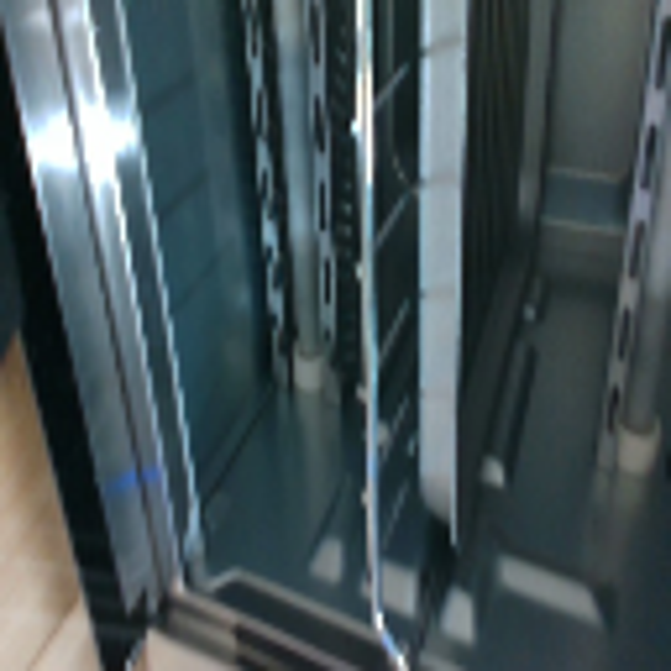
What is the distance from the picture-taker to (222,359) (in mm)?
253

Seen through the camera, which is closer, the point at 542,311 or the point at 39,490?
the point at 39,490

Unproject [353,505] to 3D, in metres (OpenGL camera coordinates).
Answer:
(0.007, -0.049, -0.244)

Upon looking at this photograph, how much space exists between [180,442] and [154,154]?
7.3 centimetres

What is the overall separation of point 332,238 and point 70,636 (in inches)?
5.62

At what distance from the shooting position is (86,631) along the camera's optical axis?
8.98 inches

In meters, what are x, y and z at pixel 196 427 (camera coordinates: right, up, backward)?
(-0.052, -0.026, -0.239)

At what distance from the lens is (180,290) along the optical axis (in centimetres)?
22.4

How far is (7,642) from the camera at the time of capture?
0.197m

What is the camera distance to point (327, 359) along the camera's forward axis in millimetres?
278

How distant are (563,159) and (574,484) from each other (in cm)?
16.5

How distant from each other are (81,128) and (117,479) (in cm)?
8.1

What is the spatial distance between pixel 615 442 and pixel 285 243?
0.467 ft

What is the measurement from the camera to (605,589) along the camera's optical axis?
21.6 centimetres

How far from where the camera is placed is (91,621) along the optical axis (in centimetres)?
21.0

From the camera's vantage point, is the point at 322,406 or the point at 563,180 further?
the point at 563,180

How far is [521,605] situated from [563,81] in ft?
0.732

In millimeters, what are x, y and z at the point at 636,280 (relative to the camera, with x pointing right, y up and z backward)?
(105, 14, -228)

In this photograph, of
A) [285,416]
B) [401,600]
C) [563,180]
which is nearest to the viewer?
[401,600]

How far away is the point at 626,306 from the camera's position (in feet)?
0.762

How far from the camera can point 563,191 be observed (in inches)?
14.13

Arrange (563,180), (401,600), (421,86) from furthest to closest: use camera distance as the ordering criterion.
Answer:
1. (563,180)
2. (401,600)
3. (421,86)

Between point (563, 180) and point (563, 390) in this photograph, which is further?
point (563, 180)
